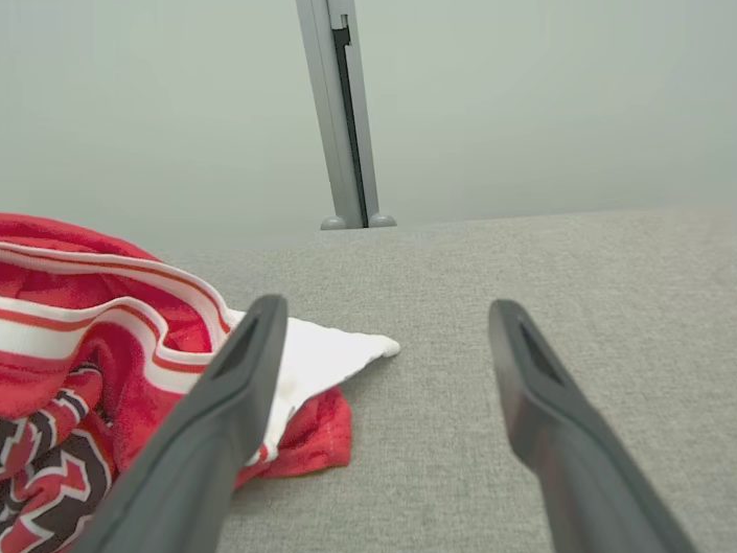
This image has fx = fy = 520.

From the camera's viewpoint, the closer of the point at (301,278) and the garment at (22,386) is the garment at (22,386).
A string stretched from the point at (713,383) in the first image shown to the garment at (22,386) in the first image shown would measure 29.3 cm.
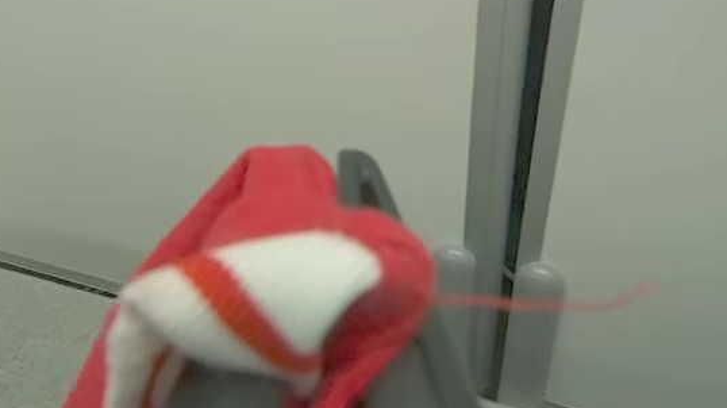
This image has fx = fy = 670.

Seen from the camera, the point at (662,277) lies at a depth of 52.0 cm.
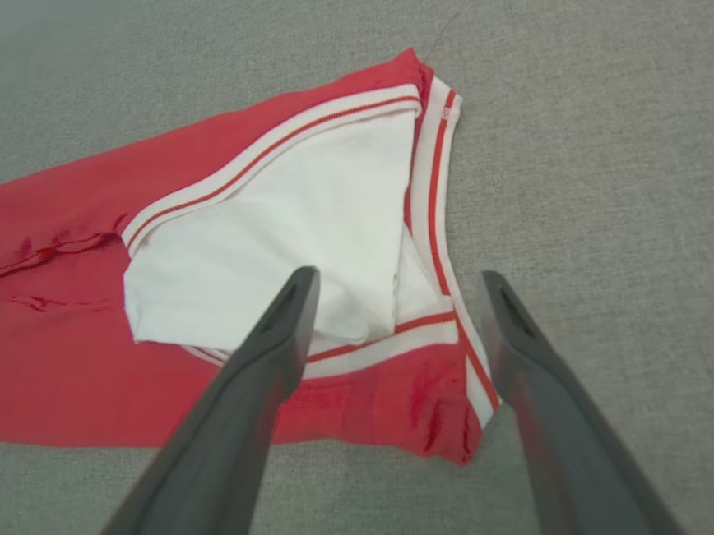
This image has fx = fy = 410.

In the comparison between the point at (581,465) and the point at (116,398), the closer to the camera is the point at (581,465).
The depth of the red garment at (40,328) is 23.2 cm.
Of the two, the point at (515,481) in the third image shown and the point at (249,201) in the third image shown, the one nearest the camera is the point at (515,481) in the third image shown.
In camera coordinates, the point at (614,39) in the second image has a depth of 43.1 cm.
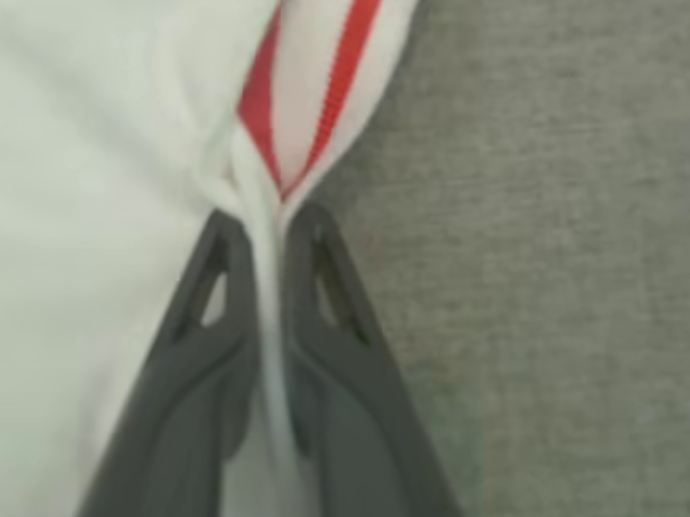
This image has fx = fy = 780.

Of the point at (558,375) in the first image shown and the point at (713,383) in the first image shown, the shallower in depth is the point at (558,375) in the first image shown.
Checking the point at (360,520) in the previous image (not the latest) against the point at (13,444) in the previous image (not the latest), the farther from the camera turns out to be the point at (13,444) in the previous image (not the latest).
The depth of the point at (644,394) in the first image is 23.1 cm.
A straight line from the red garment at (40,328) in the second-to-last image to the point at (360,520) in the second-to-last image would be 19.8 cm long.
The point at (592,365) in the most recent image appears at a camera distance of 11.7 cm.
